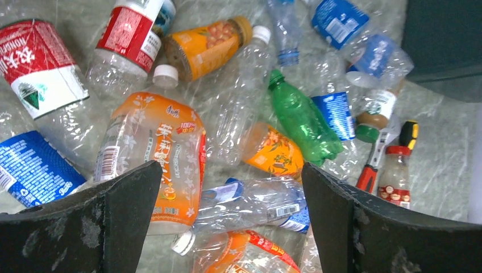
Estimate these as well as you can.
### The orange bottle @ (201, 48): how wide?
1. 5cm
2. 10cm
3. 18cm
1

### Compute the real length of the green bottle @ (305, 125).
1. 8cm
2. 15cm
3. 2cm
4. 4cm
2

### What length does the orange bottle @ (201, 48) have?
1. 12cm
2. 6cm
1

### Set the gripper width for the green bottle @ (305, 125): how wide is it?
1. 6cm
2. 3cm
1

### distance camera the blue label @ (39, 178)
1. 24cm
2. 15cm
1

